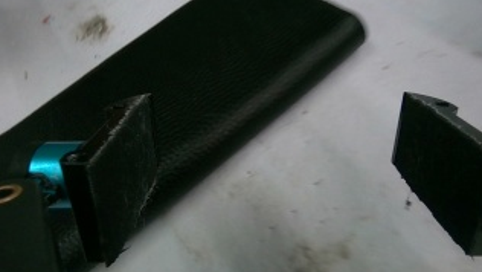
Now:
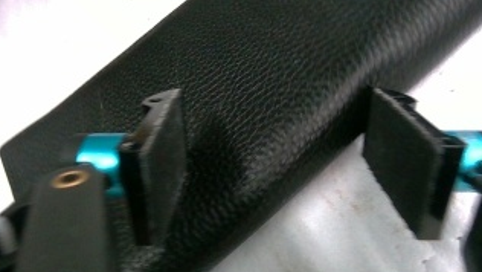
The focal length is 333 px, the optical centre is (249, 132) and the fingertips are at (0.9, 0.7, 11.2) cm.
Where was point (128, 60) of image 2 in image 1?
[81, 86]
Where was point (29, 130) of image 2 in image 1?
out of view
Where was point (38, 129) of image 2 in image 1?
[0, 142]
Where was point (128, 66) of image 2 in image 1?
[80, 92]
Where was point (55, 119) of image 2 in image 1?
[14, 135]
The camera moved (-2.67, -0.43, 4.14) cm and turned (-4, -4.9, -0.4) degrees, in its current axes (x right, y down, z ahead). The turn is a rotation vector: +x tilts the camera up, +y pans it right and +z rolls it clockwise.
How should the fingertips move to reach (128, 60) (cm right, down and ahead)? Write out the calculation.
Same point in image 1: (81, 86)
Lens distortion: too large to triangulate
Depth: about 13.3 cm
Right of the camera = (x - centre x) * depth / focal length = (128 - 249) * 13.3 / 333 = -4.8 cm
Down from the camera = (y - centre y) * depth / focal length = (60 - 132) * 13.3 / 333 = -2.9 cm
From the fingertips = (right, down, depth) - fingertips = (-4.8, -2.9, 13.3) - (0.9, 0.7, 11.2) = (-5.7, -3.6, 2.1) cm
Would closing now pinch that exact spot? no
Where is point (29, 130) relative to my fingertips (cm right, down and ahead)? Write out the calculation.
Same point in image 1: out of view, so can't triangulate
Depth: about 13.0 cm
Right of the camera = (x - centre x) * depth / focal length = (29 - 249) * 13.0 / 333 = -8.6 cm
Down from the camera = (y - centre y) * depth / focal length = (130 - 132) * 13.0 / 333 = -0.1 cm
From the fingertips = (right, down, depth) - fingertips = (-8.6, -0.1, 13.0) - (0.9, 0.7, 11.2) = (-9.5, -0.8, 1.8) cm
Would closing now pinch that exact spot? no
